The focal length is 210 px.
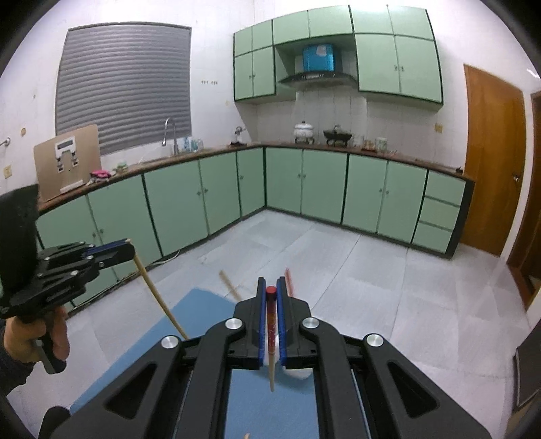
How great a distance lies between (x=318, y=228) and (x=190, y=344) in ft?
6.714

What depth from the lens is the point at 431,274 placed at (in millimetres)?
1268

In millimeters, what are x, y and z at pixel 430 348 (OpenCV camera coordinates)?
(875, 647, 736)

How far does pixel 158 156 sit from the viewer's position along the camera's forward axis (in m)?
1.729

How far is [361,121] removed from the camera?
1897mm

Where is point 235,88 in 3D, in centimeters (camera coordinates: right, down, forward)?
(-43.9, -179.5, 216.4)

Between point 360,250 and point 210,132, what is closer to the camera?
point 360,250

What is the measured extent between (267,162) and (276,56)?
1.317 metres

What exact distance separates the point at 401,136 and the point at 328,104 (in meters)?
0.903

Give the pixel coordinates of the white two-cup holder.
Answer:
(299, 371)

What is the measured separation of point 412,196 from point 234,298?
5.293ft

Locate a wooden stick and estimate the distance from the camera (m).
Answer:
[230,285], 1.327 m

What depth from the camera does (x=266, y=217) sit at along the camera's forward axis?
230.9cm

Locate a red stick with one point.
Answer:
(289, 278)

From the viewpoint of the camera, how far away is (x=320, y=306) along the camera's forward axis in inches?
45.03

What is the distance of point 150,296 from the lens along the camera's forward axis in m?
1.193

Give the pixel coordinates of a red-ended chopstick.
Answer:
[271, 324]

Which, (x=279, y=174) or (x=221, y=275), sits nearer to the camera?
(x=221, y=275)

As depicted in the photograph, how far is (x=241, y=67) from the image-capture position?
6.483 feet

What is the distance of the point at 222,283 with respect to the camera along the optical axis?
1.342 m

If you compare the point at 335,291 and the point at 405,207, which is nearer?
the point at 335,291
